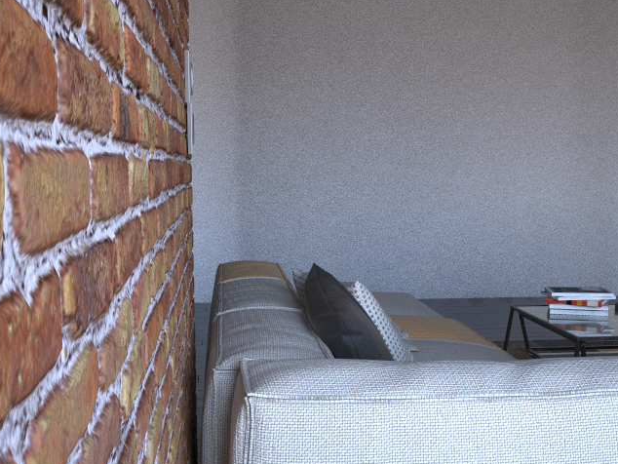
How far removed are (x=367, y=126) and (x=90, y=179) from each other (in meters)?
6.18

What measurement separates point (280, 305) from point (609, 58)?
5218 millimetres

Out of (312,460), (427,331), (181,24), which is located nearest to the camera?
(312,460)

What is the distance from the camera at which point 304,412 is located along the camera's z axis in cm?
151

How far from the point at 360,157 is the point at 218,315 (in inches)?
173

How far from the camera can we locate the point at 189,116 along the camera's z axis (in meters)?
2.19

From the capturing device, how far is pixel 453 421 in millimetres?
1534

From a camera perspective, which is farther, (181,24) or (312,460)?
(181,24)

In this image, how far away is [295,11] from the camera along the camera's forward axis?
6581 millimetres

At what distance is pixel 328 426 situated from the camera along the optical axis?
151 cm

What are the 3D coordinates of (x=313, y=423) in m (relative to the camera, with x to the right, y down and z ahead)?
(0.01, 0.34, 1.51)

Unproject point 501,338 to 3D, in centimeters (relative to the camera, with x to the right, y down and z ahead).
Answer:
(118, 65, 524)

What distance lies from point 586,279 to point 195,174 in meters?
3.24

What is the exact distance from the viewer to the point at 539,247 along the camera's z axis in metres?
6.91

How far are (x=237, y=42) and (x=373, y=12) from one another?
1059 mm

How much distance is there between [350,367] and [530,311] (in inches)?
93.4

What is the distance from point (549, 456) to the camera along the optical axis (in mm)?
1535

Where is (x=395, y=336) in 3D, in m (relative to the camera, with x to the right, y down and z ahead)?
(0.25, 0.30, 2.49)

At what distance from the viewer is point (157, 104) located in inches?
50.7

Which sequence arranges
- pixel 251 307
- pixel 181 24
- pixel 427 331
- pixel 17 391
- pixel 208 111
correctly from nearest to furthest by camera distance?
pixel 17 391 → pixel 181 24 → pixel 251 307 → pixel 427 331 → pixel 208 111

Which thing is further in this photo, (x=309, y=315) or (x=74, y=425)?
(x=309, y=315)

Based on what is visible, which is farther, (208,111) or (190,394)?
(208,111)

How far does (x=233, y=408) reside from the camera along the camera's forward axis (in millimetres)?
1628
